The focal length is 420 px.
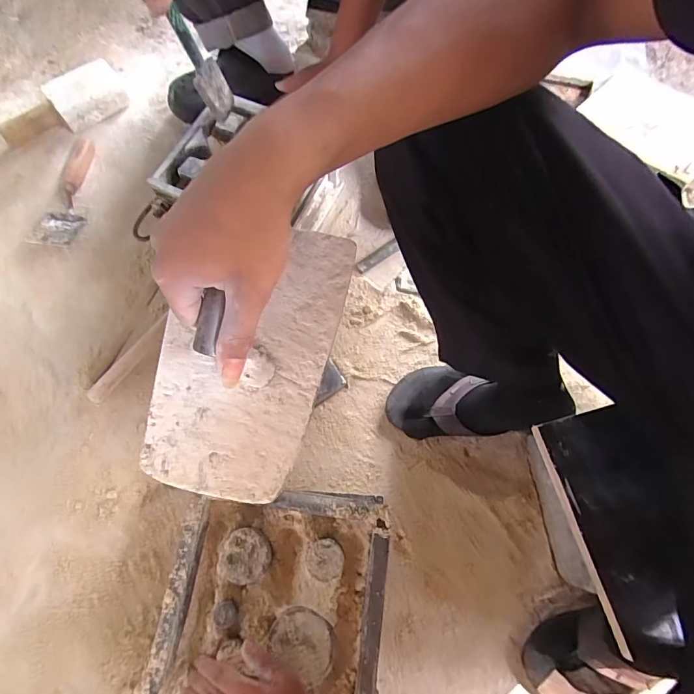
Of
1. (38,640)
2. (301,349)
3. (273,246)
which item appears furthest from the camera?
(38,640)

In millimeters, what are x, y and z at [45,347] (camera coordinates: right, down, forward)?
(-498, 2, 696)

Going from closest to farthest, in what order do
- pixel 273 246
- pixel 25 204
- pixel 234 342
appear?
pixel 273 246 → pixel 234 342 → pixel 25 204

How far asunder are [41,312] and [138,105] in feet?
1.499

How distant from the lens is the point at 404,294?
738mm

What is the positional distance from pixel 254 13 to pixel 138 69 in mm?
312

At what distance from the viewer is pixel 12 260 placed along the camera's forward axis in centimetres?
73.6

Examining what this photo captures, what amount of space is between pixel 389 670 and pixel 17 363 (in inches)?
28.67

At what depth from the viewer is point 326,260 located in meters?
0.328

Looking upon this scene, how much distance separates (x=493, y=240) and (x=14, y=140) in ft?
2.944

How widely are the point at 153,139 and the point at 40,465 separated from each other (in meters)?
0.621

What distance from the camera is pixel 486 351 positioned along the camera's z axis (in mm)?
493

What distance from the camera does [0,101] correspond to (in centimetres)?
85.2

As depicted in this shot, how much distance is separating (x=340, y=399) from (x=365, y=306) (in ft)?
0.559

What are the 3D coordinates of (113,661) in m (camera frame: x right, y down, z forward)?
(-0.302, 0.407, 0.545)

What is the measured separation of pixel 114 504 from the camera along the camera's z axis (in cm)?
61.1

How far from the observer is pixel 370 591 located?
18.64 inches

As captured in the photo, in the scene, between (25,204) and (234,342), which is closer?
(234,342)

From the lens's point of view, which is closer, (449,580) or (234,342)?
(234,342)

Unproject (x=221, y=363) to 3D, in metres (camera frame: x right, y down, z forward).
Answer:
(-0.082, 0.011, 0.273)

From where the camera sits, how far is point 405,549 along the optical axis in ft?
1.972

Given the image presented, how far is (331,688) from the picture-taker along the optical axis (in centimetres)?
45.2

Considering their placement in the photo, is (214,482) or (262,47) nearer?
(214,482)
